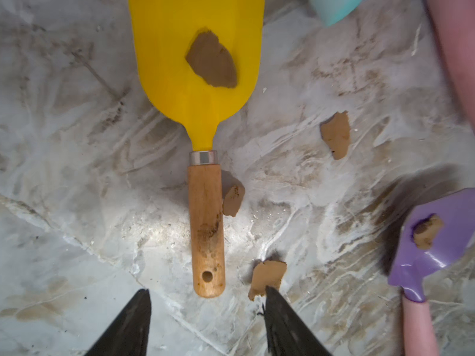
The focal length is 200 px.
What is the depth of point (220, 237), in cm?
12.6
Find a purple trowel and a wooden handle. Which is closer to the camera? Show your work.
Purple trowel: pixel (414, 258), depth: about 16.5 cm
Wooden handle: pixel (204, 176), depth: about 12.0 cm
Depths: 12.0 < 16.5
Closer to the camera: wooden handle
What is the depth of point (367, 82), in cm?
13.9
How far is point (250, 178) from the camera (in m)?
0.146
